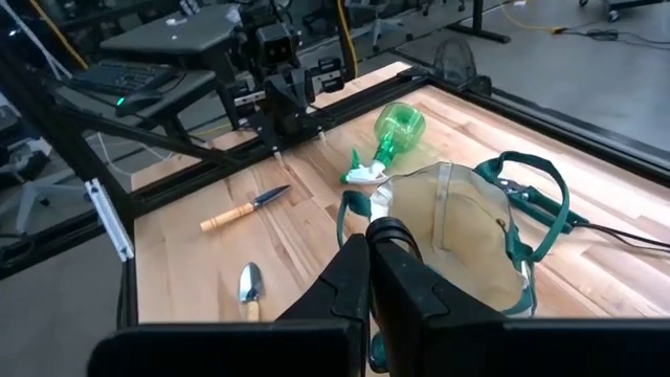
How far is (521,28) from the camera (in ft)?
10.440

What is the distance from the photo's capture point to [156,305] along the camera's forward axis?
19.59 inches

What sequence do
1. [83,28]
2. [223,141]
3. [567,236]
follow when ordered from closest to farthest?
[567,236] → [223,141] → [83,28]

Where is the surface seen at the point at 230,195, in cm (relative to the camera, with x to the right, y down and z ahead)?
(-21.7, 1.2, 66.6)

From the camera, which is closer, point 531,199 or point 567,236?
point 567,236

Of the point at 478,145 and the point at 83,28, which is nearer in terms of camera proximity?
the point at 478,145

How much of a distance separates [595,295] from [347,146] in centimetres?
48.1

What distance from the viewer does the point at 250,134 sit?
0.829 metres

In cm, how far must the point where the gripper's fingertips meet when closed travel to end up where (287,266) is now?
41.8

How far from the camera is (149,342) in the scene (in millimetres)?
34

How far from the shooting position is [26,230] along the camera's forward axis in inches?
82.19

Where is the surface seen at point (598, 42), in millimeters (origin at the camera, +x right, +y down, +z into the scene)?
(2049, -1173, 2680)

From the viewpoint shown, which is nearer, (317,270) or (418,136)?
(317,270)

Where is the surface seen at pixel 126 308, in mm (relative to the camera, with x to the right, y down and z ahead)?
(-324, 179, 505)

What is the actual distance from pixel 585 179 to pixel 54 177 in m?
2.999

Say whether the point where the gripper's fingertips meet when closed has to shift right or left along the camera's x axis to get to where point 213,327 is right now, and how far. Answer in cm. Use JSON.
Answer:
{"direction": "left", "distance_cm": 2.4}

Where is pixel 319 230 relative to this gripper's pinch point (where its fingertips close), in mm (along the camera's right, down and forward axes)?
(-45, 48, 438)

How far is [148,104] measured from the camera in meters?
0.938

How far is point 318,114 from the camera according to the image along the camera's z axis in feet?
2.626

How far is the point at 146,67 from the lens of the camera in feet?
3.642

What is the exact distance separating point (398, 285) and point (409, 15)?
454.6cm

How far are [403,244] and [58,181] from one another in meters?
2.975

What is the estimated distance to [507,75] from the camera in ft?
8.431

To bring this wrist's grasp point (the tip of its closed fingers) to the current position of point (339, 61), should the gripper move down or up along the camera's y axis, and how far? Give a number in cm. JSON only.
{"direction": "up", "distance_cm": 22.2}

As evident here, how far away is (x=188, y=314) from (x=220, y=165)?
339 mm

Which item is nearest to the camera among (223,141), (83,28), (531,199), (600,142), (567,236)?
(567,236)

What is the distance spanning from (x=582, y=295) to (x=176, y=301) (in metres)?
0.534
